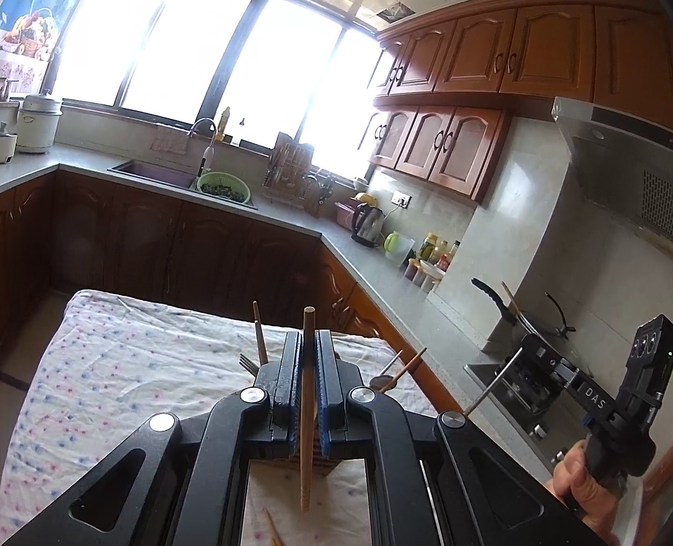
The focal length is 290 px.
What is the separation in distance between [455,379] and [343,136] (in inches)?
76.01

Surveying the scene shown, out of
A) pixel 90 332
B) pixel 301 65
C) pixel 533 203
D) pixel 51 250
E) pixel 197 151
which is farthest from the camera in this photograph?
pixel 301 65

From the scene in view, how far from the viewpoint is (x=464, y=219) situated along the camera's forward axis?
1415 millimetres

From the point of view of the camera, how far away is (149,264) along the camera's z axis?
4.136 ft

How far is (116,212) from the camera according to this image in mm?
1080

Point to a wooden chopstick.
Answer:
(305, 409)

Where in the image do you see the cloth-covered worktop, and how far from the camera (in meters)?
(128, 360), 0.378 meters

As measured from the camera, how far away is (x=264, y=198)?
1.706 m

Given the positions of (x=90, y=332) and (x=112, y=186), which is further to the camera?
(x=112, y=186)

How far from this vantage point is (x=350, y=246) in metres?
1.523

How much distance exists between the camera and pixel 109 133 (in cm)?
129.4

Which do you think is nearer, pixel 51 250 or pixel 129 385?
pixel 129 385

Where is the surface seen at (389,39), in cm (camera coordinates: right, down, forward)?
(43.1, -164.5, 158.3)

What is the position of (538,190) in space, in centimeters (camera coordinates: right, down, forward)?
(73.6, -28.2, 84.6)

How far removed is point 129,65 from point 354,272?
2006 millimetres

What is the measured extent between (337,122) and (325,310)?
1.475 metres

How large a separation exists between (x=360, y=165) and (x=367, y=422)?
2328 millimetres

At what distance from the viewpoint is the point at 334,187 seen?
6.470 feet

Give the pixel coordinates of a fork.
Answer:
(248, 363)

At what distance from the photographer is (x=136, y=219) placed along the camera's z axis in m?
1.138
